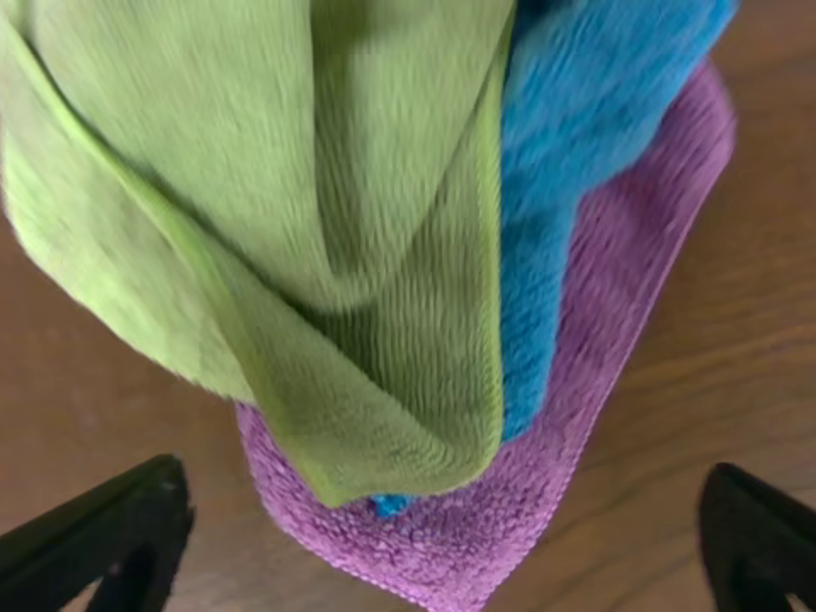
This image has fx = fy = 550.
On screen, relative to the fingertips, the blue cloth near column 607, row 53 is higher.
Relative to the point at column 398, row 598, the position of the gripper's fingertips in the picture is higher.
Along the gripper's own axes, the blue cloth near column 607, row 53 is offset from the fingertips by 39 millimeters to the right, 71 millimeters up and 68 millimeters forward.
